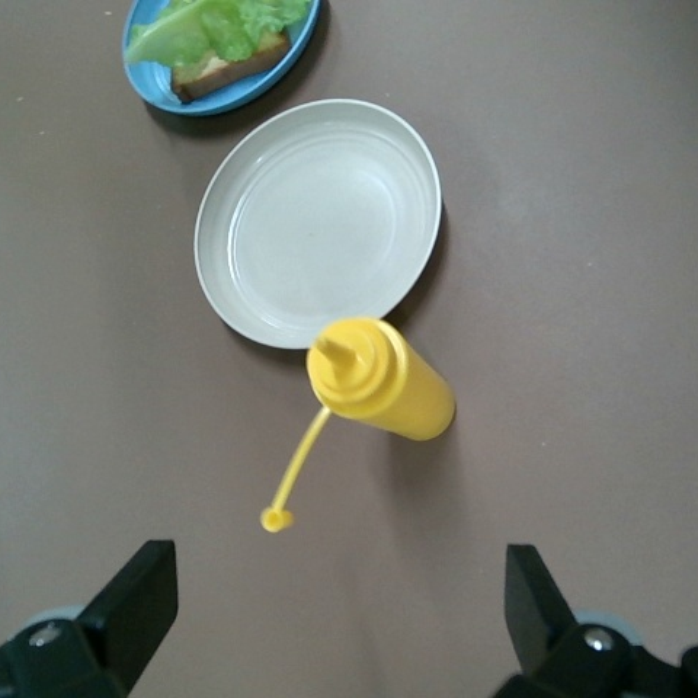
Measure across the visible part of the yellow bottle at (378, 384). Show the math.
Actual size: about 4.3 cm
Endpoints: (347, 416), (414, 349)
Apparent size = sqrt((414 - 347)^2 + (416 - 349)^2) = 95 px
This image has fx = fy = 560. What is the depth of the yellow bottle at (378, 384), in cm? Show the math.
Depth = focal length * actual size / apparent size = 560 * 4.3 / 95 = 25.3 cm
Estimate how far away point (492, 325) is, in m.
0.384
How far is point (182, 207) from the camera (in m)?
0.490
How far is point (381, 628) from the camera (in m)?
0.360
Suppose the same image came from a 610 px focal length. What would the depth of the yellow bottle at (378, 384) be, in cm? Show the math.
Depth = focal length * actual size / apparent size = 610 * 4.3 / 95 = 27.6 cm
